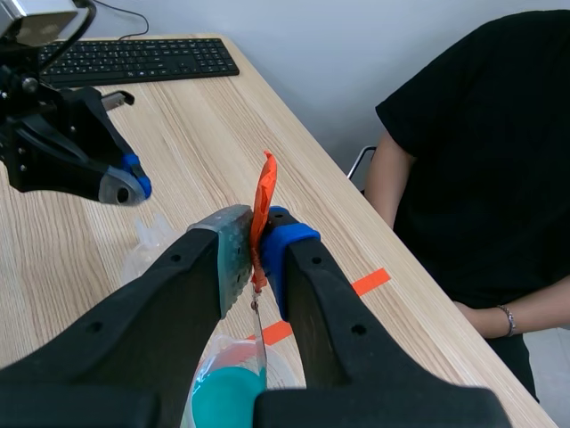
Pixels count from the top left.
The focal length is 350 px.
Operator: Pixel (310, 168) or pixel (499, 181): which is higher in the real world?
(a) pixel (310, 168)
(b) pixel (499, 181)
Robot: (b) pixel (499, 181)
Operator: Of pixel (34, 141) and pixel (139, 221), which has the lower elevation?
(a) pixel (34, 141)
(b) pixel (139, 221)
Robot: (b) pixel (139, 221)
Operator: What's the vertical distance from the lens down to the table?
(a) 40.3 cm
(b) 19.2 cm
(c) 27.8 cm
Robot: (a) 40.3 cm
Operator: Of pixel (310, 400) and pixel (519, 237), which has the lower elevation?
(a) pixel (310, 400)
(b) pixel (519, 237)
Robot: (b) pixel (519, 237)
